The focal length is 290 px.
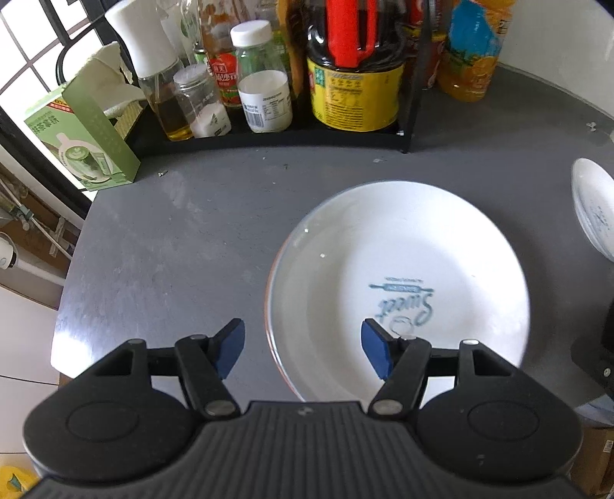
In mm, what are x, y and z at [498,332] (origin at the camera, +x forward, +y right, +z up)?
(184, 155, -61)

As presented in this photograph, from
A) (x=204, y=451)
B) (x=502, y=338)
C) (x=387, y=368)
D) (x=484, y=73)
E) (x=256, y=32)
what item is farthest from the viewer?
(x=484, y=73)

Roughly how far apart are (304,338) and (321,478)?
176 millimetres

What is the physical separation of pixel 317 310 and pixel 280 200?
0.388 ft

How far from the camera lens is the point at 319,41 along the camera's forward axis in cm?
20.6

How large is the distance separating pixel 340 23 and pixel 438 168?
0.187 metres

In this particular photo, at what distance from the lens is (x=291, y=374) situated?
180 millimetres

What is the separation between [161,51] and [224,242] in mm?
223

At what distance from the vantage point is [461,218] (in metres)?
0.216

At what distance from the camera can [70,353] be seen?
231mm

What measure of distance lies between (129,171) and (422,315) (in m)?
0.371

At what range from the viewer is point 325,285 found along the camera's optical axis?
233mm

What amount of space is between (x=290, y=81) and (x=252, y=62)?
0.166 feet

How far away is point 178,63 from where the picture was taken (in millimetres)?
241

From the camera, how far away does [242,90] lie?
263 millimetres

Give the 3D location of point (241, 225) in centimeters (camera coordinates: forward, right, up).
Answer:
(27.4, -6.1, 2.9)

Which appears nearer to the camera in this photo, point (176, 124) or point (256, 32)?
point (256, 32)

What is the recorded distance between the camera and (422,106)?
1.078ft

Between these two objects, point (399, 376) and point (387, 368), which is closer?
point (399, 376)

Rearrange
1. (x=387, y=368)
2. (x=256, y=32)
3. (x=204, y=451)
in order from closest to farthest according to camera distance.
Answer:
(x=204, y=451) → (x=387, y=368) → (x=256, y=32)

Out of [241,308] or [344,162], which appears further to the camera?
[344,162]

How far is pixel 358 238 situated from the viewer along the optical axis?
24.3 centimetres

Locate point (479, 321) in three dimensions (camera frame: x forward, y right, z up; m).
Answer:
(0.200, 0.145, -0.055)
